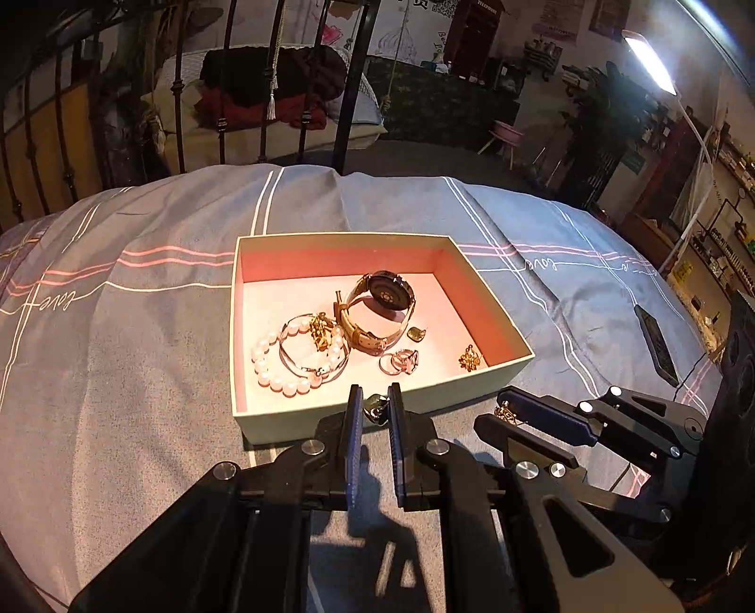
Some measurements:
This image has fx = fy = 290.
distance the box located at (284,275) to the watch located at (391,292) - 9.6 cm.
the watch located at (391,292) width (real) - 6.2 cm.
the gold charm located at (470,358) z distance from camera - 23.4 cm.
estimated depth of the watch located at (391,292) - 23.3 cm.
